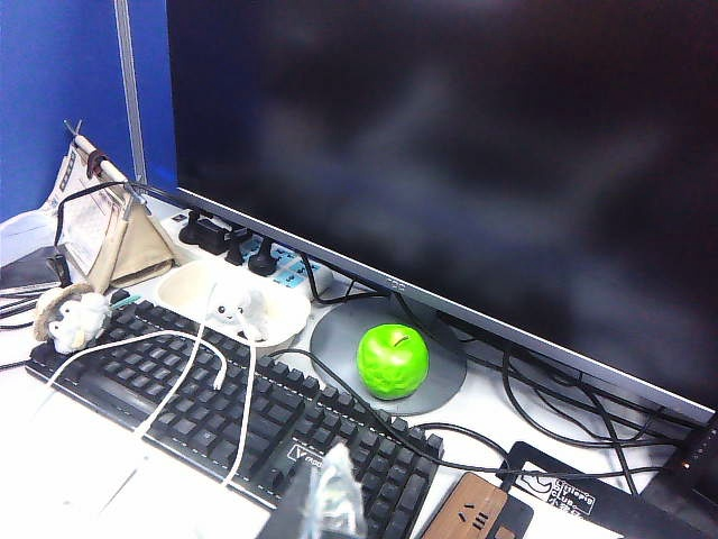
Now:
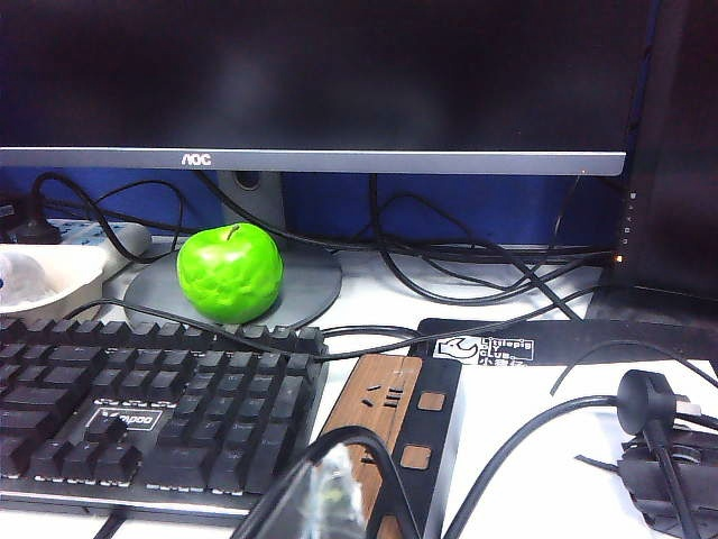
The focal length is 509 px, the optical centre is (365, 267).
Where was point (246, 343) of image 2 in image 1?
[392, 432]
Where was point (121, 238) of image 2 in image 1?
[316, 281]
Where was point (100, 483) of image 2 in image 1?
hidden
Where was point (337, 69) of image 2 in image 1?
[516, 276]
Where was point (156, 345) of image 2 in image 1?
[335, 407]
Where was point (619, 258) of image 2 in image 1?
[687, 466]
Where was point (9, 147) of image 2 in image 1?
[272, 227]
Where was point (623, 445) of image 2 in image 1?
out of view
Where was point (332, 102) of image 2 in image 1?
[504, 292]
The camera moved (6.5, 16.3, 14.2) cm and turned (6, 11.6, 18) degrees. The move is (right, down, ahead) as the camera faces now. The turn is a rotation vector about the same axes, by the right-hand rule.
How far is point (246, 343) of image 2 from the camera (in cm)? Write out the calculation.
Same point in image 1: (392, 432)
Lens distortion: small
Corrected for the turn = (392, 432) rotated by (-6, -11.6, -18) degrees = (350, 491)
Parallax in y = 491 - 343 = 148 px
Pixels from centre = 491 - 267 = 224 px
Depth = (focal length * move down - pixels from centre * move ahead) / parallax = (509 * 16.3 - 224 * 14.2) / 148 = (8296.7 - 3180.8) / 148 = 5115.9 / 148 = 34.6 cm
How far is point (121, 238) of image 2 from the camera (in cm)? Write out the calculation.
Same point in image 1: (316, 281)
Lens distortion: small
Corrected for the turn = (316, 281) rotated by (-6, -11.6, -18) degrees = (225, 368)
Parallax in y = 368 - 238 = 130 px
Pixels from centre = 368 - 267 = 101 px
Depth = (focal length * move down - pixels from centre * move ahead) / parallax = (509 * 16.3 - 101 * 14.2) / 130 = (8296.7 - 1434.2) / 130 = 6862.5 / 130 = 52.8 cm
